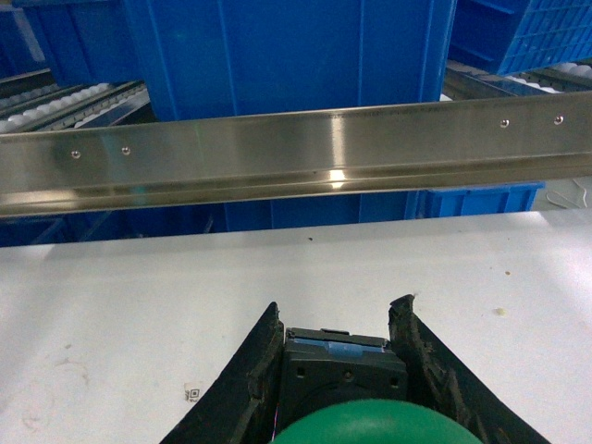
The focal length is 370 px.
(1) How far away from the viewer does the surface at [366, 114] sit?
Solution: 378 mm
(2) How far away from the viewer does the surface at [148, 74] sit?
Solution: 379 mm
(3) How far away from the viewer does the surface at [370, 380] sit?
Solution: 83 mm
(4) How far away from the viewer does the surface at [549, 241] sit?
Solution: 476 mm
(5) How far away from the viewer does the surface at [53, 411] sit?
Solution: 342 mm
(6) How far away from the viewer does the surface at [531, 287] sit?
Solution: 423 mm
